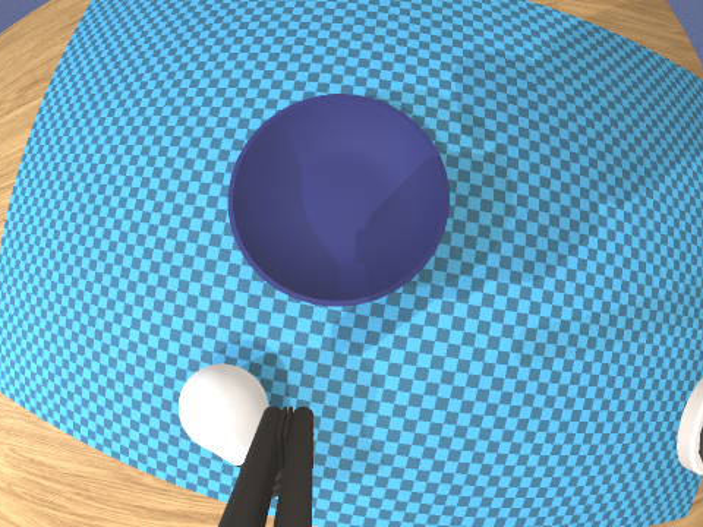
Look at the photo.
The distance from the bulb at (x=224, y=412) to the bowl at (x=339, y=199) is 14 cm.
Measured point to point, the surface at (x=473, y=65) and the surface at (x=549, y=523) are 33 cm apart.
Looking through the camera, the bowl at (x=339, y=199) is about 22 cm away.
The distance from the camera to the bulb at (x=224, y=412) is 16 cm.
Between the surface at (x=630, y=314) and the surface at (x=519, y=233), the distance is 11 cm.
